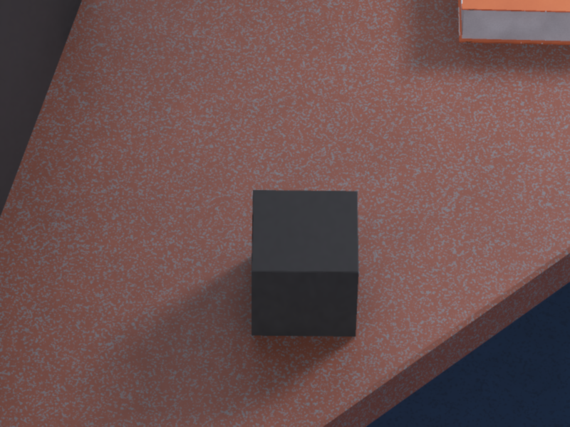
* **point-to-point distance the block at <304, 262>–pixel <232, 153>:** 0.4 feet
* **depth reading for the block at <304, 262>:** 4.2 feet
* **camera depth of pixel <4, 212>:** 4.5 feet
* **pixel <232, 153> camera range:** 4.6 feet
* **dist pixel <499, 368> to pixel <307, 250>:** 3.8 feet
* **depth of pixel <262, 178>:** 4.5 feet
